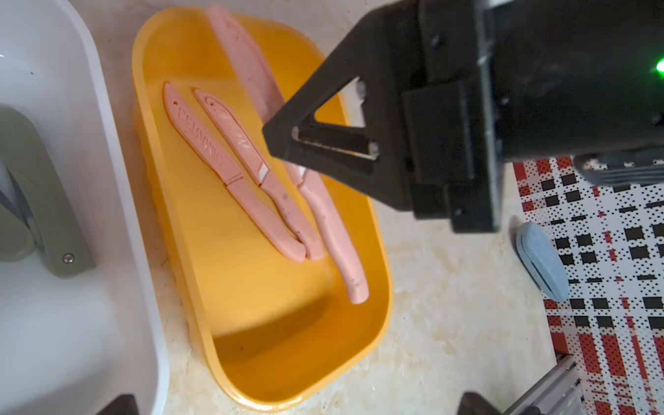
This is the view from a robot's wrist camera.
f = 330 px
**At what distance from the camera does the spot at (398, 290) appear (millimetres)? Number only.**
382

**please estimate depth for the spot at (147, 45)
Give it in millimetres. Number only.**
187

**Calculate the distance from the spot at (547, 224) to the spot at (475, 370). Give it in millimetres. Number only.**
386

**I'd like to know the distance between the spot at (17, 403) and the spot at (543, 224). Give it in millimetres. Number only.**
810

